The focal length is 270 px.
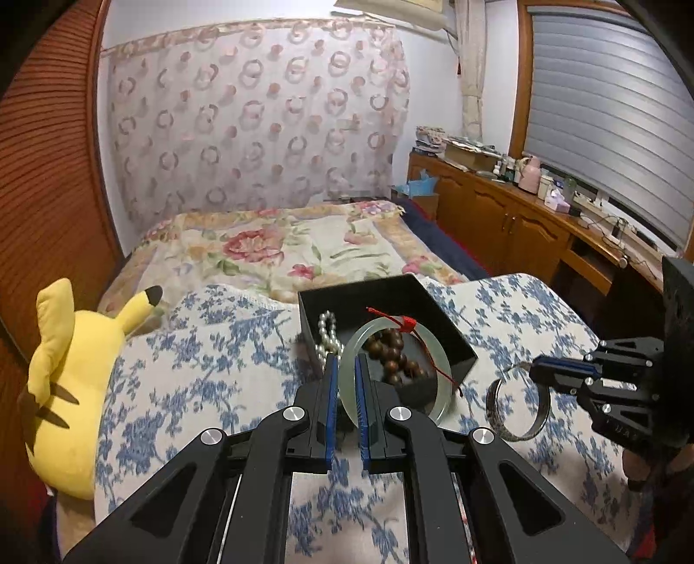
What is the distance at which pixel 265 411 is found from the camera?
0.215 m

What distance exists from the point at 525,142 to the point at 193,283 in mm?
2209

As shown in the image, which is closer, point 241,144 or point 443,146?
point 241,144

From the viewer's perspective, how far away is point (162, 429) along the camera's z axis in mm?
181

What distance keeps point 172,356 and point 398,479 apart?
0.857 ft

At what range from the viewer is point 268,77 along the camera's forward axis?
1339 mm

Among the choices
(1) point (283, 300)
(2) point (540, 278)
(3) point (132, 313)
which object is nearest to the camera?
(3) point (132, 313)

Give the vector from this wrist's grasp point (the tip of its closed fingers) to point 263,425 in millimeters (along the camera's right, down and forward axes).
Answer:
(-26, 6, -56)

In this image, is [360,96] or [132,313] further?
[360,96]

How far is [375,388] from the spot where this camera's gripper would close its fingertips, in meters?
0.037

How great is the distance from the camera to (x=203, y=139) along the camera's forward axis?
1.440 metres

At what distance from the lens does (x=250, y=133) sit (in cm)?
155.5

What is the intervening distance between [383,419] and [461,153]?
1.933 m

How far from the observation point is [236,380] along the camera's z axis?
238mm

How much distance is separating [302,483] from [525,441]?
0.210m

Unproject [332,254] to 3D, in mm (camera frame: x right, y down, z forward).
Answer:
(-55, -156, 999)

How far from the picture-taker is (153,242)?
0.939m

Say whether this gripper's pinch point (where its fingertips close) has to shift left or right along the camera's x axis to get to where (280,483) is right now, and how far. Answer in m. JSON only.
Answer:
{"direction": "left", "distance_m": 0.016}

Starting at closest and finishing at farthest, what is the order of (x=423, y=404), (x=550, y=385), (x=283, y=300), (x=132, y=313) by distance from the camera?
(x=550, y=385), (x=423, y=404), (x=132, y=313), (x=283, y=300)

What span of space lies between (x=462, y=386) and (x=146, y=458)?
0.316m

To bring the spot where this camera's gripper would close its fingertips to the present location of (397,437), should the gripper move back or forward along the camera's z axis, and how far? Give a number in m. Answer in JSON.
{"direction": "back", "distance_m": 0.059}

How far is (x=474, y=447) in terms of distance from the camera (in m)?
0.060

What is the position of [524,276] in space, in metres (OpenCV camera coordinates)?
(0.333, -0.036, 0.422)

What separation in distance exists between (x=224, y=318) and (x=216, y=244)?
0.561 metres

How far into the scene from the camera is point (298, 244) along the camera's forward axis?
3.446 ft

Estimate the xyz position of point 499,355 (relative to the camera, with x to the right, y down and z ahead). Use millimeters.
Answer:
(182, 72, 276)

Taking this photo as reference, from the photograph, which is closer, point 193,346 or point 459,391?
point 459,391
